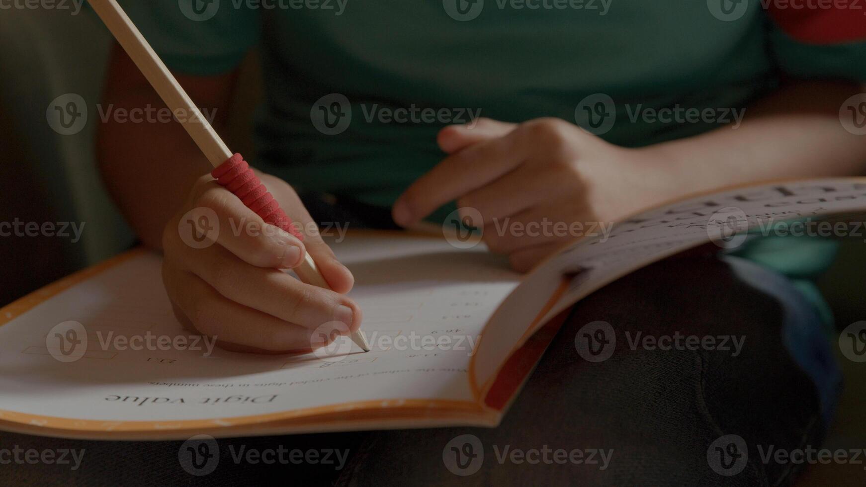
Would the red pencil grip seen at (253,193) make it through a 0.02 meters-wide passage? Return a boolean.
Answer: True
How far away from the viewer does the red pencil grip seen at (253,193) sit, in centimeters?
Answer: 31.7 centimeters.
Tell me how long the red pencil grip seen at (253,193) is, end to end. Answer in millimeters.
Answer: 38 millimeters.
